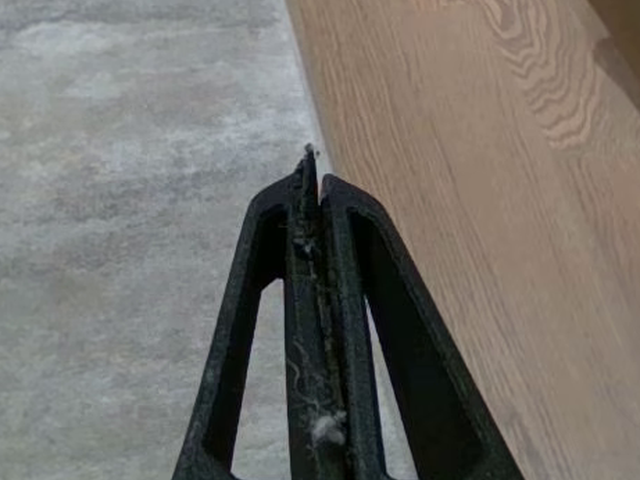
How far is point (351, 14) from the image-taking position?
49.53 inches

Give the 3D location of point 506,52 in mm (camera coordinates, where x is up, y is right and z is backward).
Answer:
(248, 240, -1215)

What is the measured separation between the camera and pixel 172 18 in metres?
1.237

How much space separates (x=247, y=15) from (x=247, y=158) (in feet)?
0.943

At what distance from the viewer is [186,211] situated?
1.003 m

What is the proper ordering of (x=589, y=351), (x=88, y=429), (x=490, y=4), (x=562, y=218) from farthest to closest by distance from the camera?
1. (x=490, y=4)
2. (x=562, y=218)
3. (x=589, y=351)
4. (x=88, y=429)

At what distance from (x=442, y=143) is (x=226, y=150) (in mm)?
258

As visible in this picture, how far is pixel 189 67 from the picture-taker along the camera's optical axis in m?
1.167

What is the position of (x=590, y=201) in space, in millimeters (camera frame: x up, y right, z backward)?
(42, 300, -1043)

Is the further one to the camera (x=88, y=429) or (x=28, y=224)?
(x=28, y=224)

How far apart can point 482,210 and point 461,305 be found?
0.140 m

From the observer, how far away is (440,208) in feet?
3.366

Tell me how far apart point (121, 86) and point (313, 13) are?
0.296 meters

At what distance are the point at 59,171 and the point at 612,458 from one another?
670 mm

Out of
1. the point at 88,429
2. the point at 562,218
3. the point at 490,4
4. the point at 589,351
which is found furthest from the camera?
the point at 490,4

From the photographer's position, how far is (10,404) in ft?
2.725

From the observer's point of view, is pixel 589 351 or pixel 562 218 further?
pixel 562 218

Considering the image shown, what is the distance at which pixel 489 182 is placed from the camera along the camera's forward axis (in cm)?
105.6

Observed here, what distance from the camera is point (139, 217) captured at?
3.259 feet

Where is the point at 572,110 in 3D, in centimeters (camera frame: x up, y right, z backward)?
(16.0, 30.7, -114.4)

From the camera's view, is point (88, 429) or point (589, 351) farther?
point (589, 351)

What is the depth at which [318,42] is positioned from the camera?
1.214 meters

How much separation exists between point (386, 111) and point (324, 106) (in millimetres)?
78
